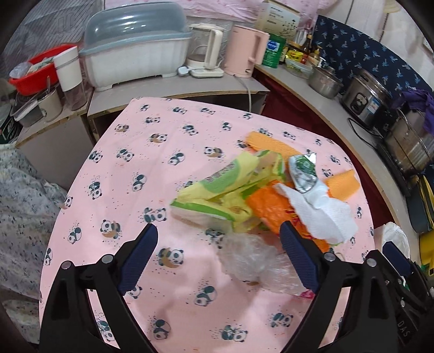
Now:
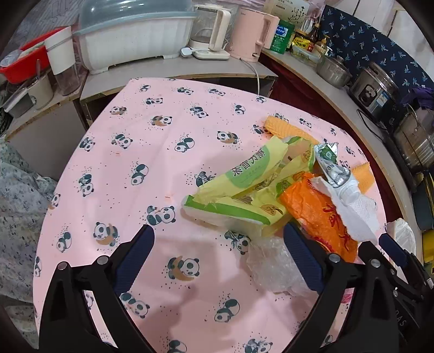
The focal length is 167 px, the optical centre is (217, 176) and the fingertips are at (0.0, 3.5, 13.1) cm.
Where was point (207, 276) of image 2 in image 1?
[190, 265]
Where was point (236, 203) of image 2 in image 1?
[209, 203]
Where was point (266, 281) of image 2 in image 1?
[235, 269]
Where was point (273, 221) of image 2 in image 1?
[240, 219]
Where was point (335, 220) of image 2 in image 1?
[298, 220]
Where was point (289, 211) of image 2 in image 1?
[254, 212]
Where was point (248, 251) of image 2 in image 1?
[223, 245]
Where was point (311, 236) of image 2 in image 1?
[273, 233]
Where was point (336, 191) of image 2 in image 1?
[303, 195]
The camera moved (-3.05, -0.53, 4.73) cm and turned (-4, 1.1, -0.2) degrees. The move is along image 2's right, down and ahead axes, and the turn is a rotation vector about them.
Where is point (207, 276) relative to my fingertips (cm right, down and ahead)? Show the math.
Same point in image 1: (190, 265)
Lens distortion: too large to triangulate
Estimated depth ≈ 16.0 cm
Right of the camera ≈ -1.1 cm
Down from the camera ≈ 11.0 cm
From the fingertips = (right, down, depth) - fingertips = (-1.1, 11.0, 16.0) - (0.0, 3.5, 13.1) = (-1.1, 7.5, 2.9) cm
Is that point where the fingertips would close? no
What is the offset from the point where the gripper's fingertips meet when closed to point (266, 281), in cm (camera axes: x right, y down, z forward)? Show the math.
Same point in image 1: (235, 269)
Lens distortion: too large to triangulate
Estimated depth ≈ 13.8 cm
Right of the camera ≈ 4.9 cm
Down from the camera ≈ 10.6 cm
From the fingertips = (right, down, depth) - fingertips = (4.9, 10.6, 13.8) - (0.0, 3.5, 13.1) = (4.9, 7.1, 0.7) cm
Is that point where the fingertips would close? no
